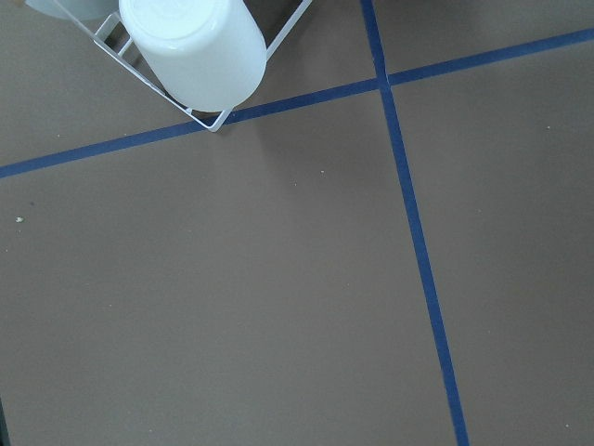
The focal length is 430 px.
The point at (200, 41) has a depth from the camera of 21.9 cm.
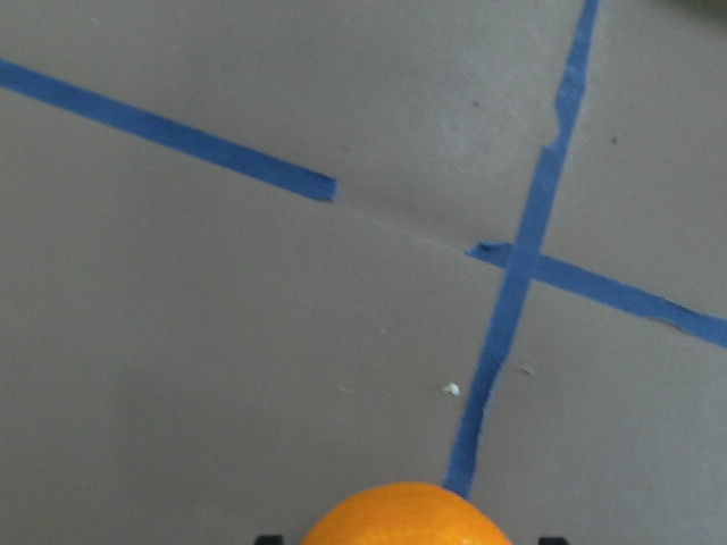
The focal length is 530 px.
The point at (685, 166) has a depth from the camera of 20.0 cm.
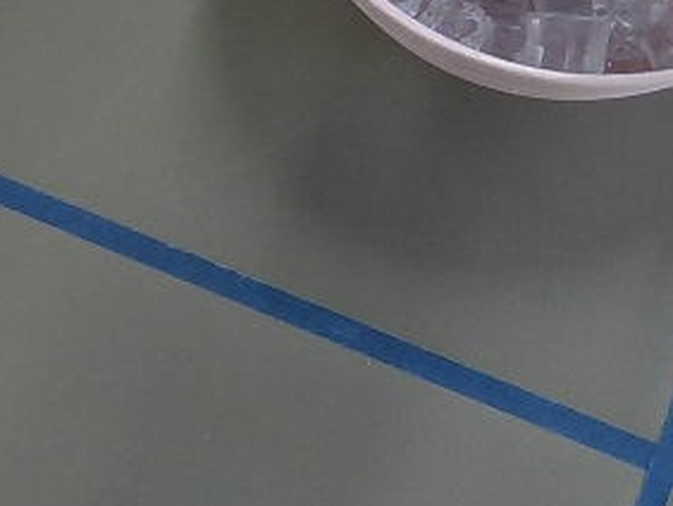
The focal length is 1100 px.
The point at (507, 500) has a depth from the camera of 37.9 cm.
